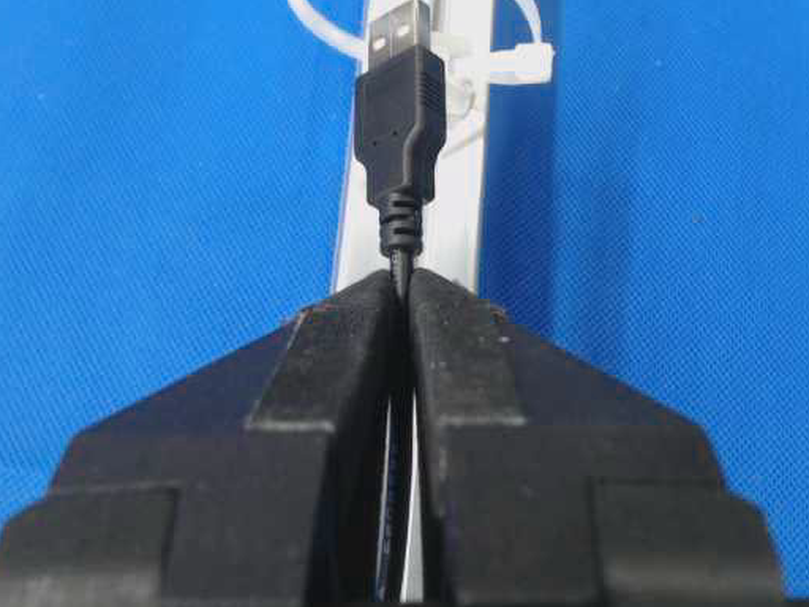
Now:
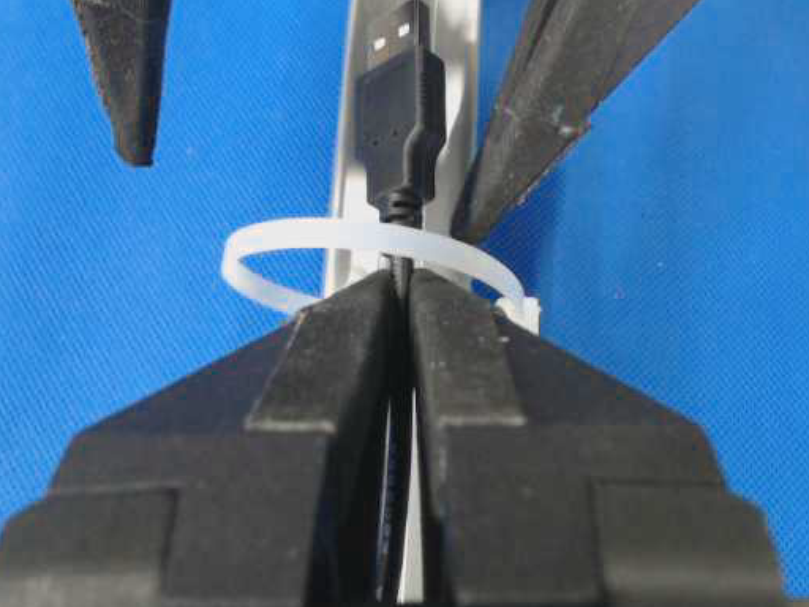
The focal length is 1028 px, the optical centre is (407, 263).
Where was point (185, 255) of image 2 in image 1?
[235, 36]
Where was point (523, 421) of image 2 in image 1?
on the gripper
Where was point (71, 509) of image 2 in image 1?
on the gripper
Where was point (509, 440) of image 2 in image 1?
on the gripper
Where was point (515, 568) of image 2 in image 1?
on the gripper
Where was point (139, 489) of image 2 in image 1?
on the gripper
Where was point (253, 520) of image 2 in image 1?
on the gripper
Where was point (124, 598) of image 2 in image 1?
on the gripper
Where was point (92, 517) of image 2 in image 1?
on the gripper
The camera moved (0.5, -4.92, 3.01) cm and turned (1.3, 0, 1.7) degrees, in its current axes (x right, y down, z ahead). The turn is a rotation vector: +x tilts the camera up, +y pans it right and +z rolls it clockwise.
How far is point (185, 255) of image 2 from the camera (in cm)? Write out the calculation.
In image 1: (235, 36)
Lens distortion: small
Corrected for the turn = (235, 36) rotated by (-1.3, 0, -1.7) degrees = (230, 66)
Disparity in y = 66 - 255 = -189 px
Pixels from centre = 66 - 263 = -197 px
Depth = (focal length * move down - pixels from centre * move ahead) / disparity = (1028 * (-4.92) - (-197) * 3.01) / (-189) = (-5057.76 - (-592.97)) / (-189) = -4464.79 / (-189) = 23.6 cm
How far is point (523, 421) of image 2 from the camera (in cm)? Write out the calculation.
In image 1: it moves with the camera, so can't triangulate
Depth ~ 9.1 cm
